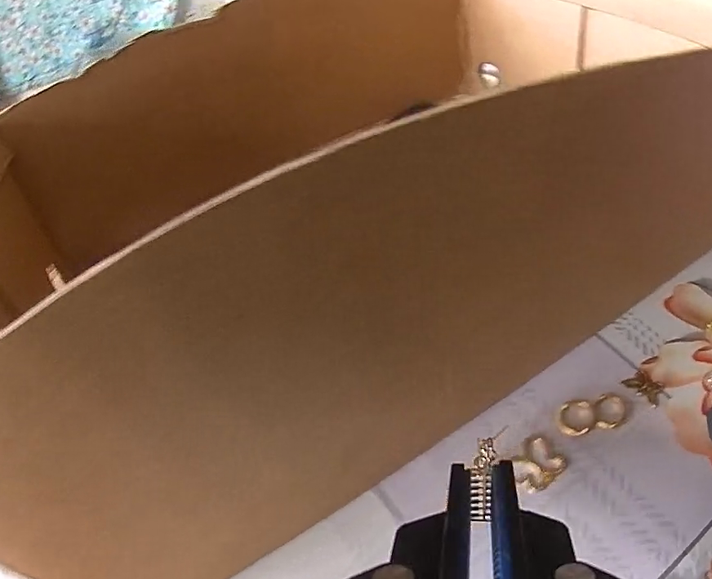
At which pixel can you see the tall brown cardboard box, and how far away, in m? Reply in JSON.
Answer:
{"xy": [326, 300], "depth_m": 0.089}

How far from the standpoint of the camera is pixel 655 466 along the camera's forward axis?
5.04 inches

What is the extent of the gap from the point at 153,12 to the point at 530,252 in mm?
2043

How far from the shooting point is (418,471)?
14.7 cm

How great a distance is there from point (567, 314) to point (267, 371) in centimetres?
9.7

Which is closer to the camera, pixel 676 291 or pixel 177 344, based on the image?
pixel 177 344

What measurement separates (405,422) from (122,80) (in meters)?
0.223

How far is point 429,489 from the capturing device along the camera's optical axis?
142 mm

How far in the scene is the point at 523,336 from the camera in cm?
13.7

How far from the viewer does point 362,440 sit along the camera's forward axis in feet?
0.411

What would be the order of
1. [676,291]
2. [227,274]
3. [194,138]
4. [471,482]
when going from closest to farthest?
[227,274] → [471,482] → [676,291] → [194,138]

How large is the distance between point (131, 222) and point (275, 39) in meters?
0.129

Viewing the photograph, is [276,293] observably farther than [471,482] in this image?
No

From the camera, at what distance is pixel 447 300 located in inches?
4.22

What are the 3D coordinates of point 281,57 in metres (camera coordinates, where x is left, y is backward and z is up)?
(0.048, -0.264, 0.131)

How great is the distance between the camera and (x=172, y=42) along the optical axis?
9.02 inches

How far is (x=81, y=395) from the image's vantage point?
0.072 meters

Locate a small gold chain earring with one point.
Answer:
(482, 483)

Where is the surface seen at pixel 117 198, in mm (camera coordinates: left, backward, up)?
(137, -261, 54)
